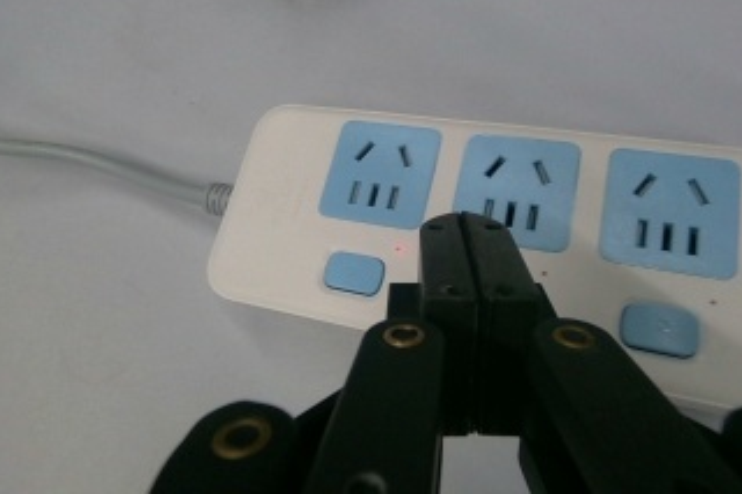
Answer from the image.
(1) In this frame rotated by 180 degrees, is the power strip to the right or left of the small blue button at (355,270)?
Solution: Left.
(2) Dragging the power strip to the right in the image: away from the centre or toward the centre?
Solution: Away from the centre.
